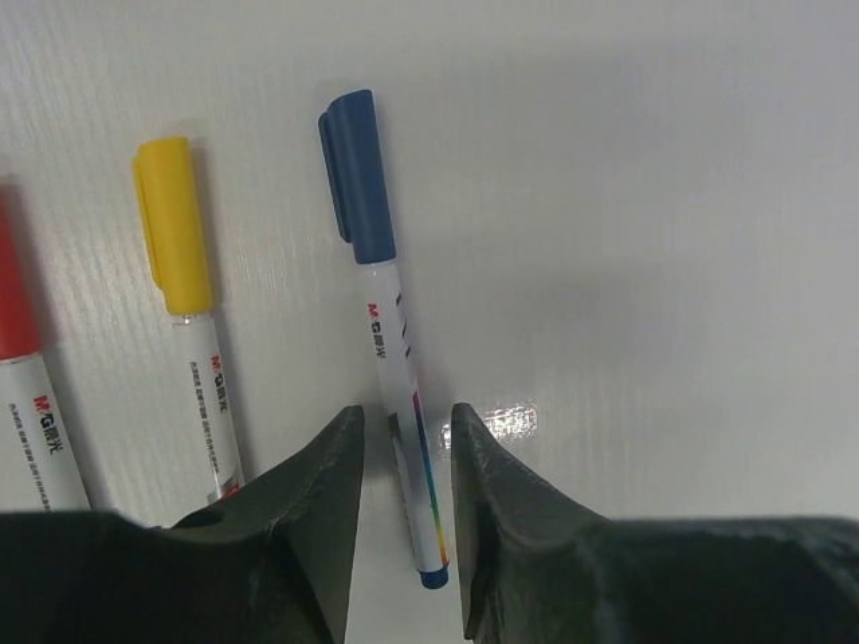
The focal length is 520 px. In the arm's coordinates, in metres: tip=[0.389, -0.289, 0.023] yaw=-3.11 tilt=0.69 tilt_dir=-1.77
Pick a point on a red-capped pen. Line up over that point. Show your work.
Red-capped pen: at (19, 352)
Spot straight below the gripper: (407, 414)
Error right in the image ≈ -0.094 m
Error up in the image ≈ 0.021 m
Image right, in the arm's axes = (cos(yaw), sin(yaw)) = (cos(-3.11), sin(-3.11)) = (-1.000, -0.032)
Image up, in the arm's axes = (-sin(yaw), cos(yaw)) = (0.032, -1.000)
Move = error right * image right + error up * image up = -0.094 * (-1.000, -0.032) + 0.021 * (0.032, -1.000) = (0.095, -0.018) m
Target = tip + move = (0.389, -0.289) + (0.095, -0.018) = (0.484, -0.307) m
Length of the move = sqrt(0.095^2 + (-0.018)^2) = 0.097 m
Lined up to begin with (within 0.02 m)? 0.097 >= 0.02, so no
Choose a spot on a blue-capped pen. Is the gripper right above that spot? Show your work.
Blue-capped pen: at (380, 315)
Spot straight below the gripper: (407, 414)
Error right in the image ≈ -0.007 m
Error up in the image ≈ 0.028 m
Image right, in the arm's axes = (cos(yaw), sin(yaw)) = (cos(-3.11), sin(-3.11)) = (-1.000, -0.032)
Image up, in the arm's axes = (-sin(yaw), cos(yaw)) = (0.032, -1.000)
Move = error right * image right + error up * image up = -0.007 * (-1.000, -0.032) + 0.028 * (0.032, -1.000) = (0.008, -0.028) m
Target = tip + move = (0.389, -0.289) + (0.008, -0.028) = (0.397, -0.317) m
Length of the move = sqrt(0.008^2 + (-0.028)^2) = 0.029 m
Lined up (within 0.02 m)? 0.029 >= 0.02, so no
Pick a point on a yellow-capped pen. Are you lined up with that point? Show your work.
Yellow-capped pen: at (181, 269)
Spot straight below the gripper: (407, 414)
Error right in the image ≈ -0.056 m
Error up in the image ≈ 0.041 m
Image right, in the arm's axes = (cos(yaw), sin(yaw)) = (cos(-3.11), sin(-3.11)) = (-1.000, -0.032)
Image up, in the arm's axes = (-sin(yaw), cos(yaw)) = (0.032, -1.000)
Move = error right * image right + error up * image up = -0.056 * (-1.000, -0.032) + 0.041 * (0.032, -1.000) = (0.057, -0.039) m
Target = tip + move = (0.389, -0.289) + (0.057, -0.039) = (0.446, -0.328) m
Length of the move = sqrt(0.057^2 + (-0.039)^2) = 0.069 m
Lined up (within 0.02 m)? 0.069 >= 0.02, so no
